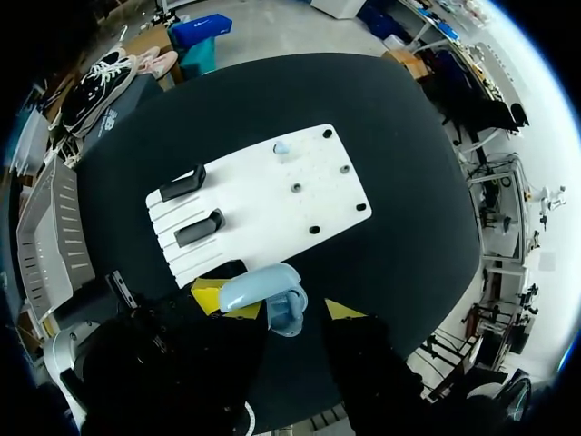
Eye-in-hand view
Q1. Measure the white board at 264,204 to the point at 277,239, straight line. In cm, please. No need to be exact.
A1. 5 cm

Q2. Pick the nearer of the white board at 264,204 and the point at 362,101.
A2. The white board at 264,204

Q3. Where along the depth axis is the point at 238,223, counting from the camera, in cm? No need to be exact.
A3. 24 cm

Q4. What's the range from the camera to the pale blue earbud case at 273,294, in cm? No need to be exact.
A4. 10 cm

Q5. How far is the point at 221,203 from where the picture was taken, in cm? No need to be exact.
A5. 23 cm

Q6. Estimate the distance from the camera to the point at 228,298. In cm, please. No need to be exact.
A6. 9 cm

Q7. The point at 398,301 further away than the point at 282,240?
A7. Yes

